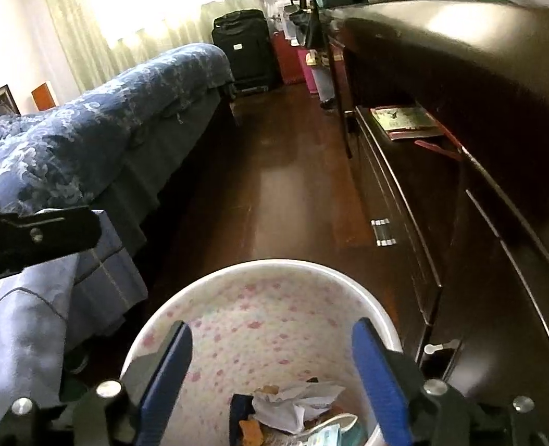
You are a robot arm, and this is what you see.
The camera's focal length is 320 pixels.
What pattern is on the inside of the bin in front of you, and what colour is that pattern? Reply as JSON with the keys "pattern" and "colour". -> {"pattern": "spots", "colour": "pink"}
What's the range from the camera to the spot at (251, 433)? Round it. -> ~33 centimeters
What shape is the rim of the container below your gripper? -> Rounded, like a circle
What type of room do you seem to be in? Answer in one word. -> Bedroom
